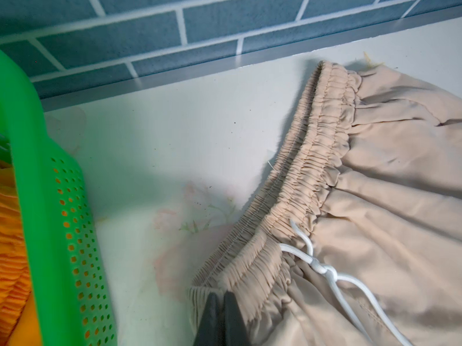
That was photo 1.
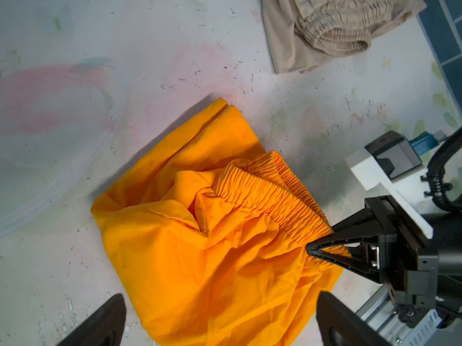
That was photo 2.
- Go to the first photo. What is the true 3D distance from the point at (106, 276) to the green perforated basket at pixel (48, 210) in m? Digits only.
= 0.099
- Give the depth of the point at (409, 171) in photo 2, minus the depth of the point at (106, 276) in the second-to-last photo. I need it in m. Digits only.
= 0.027
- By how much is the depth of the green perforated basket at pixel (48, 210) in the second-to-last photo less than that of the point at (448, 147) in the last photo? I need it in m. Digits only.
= 0.088
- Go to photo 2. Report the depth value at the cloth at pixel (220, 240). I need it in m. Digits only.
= 0.243
